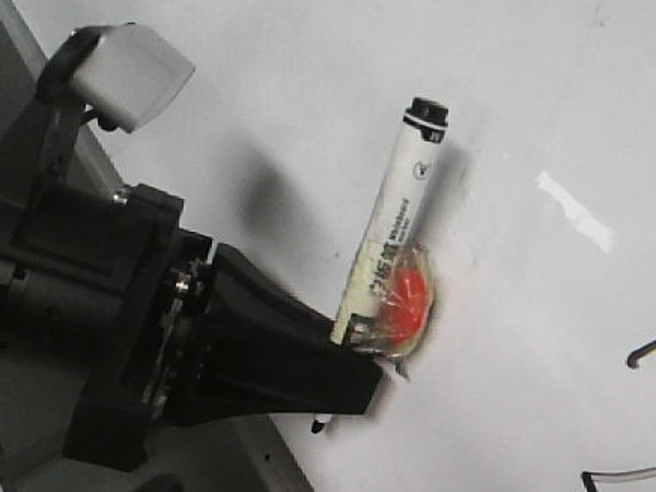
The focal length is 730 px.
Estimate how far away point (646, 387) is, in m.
0.23
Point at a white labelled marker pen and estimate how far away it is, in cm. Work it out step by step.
Pixel: (423, 121)
Edge pixels: (350, 344), (432, 102)
Apparent span = sqrt((432 - 350)**2 + (344 - 102)**2) = 256 px
True span ~ 9.2 cm
Distance from the camera = focal length * true span / apparent span = 730 * 9.2 / 256 = 26.2 cm
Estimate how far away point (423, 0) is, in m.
0.30
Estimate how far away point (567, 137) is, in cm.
25.1
